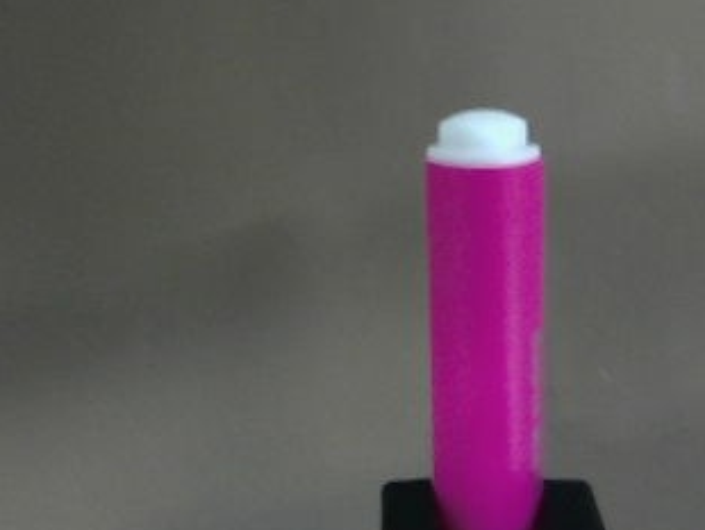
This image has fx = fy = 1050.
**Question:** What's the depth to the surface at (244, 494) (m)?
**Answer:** Roughly 0.21 m.

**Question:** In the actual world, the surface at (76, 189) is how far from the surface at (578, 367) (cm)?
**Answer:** Roughly 10 cm.

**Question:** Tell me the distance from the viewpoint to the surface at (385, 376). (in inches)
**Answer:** Roughly 8 in.

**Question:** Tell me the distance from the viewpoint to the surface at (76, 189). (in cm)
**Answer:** Roughly 19 cm.

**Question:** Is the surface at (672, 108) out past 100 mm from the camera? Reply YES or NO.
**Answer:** YES.

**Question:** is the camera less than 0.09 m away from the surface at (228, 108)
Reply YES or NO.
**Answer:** NO.

